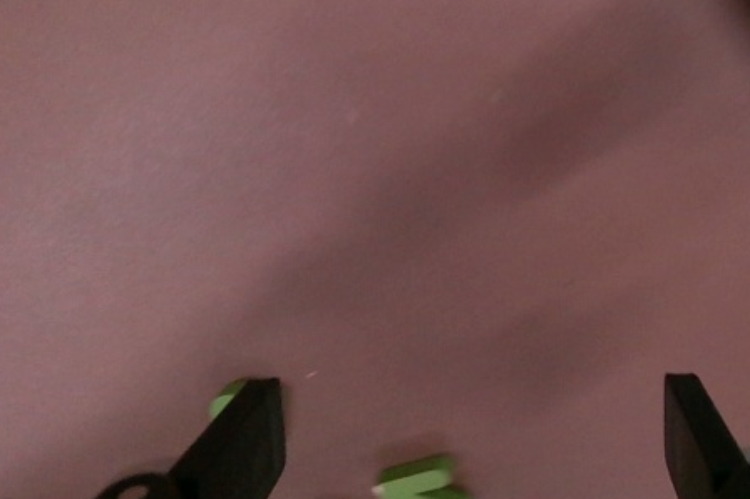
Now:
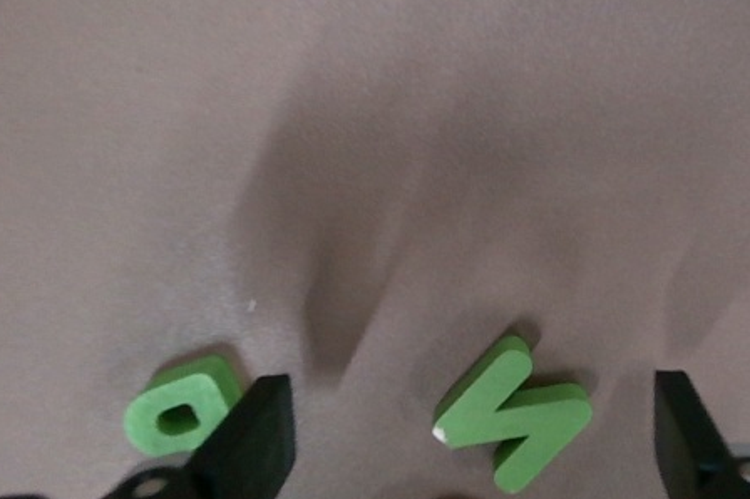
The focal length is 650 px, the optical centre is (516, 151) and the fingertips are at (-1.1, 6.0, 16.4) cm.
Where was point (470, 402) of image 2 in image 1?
[404, 483]
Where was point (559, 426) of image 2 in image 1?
out of view
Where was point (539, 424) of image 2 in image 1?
out of view
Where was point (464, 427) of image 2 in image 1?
[394, 493]
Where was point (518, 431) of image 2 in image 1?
out of view
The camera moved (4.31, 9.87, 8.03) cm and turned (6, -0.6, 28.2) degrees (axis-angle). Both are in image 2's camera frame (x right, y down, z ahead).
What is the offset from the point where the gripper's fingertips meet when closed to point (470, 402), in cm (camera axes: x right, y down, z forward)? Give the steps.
Match in image 1: (404, 483)
Lens distortion: small
Corrected for the turn = (404, 483) rotated by (-6, 0.6, -28.2) degrees = (602, 585)
Disparity in y = 585 − 402 = 183 px
Pixels from centre = 585 − 151 = 434 px
Depth = (focal length × move down − pixels from centre × move ahead) ÷ disparity = (650 × 9.87 − 434 × 8.03) ÷ 183 = (6415.5 − 3485.02) ÷ 183 = 2930.48 ÷ 183 = 16.0 cm
Right of the camera = (x − centre x) × depth ÷ focal length = (470 − 516) × 16.0 ÷ 650 = -1.1 cm
Down from the camera = (y − centre y) × depth ÷ focal length = (402 − 151) × 16.0 ÷ 650 = 6.2 cm
Offset = (right, down, depth) − fingertips = (-1.1, 6.2, 16.0) − (-1.1, 6.0, 16.4) = (0.0, 0.2, -0.4) cm
Between the fingers? yes
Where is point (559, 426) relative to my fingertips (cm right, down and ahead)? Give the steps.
Match in image 1: out of view, so can't triangulate
Estimated depth ≈ 16.2 cm
Right of the camera = (x − centre x) × depth ÷ focal length = (559 − 516) × 16.2 ÷ 650 = 1.1 cm
Down from the camera = (y − centre y) × depth ÷ focal length = (426 − 151) × 16.2 ÷ 650 = 6.9 cm
Offset = (right, down, depth) − fingertips = (1.1, 6.9, 16.2) − (-1.1, 6.0, 16.4) = (2.2, 0.9, -0.2) cm
Between the fingers? maybe
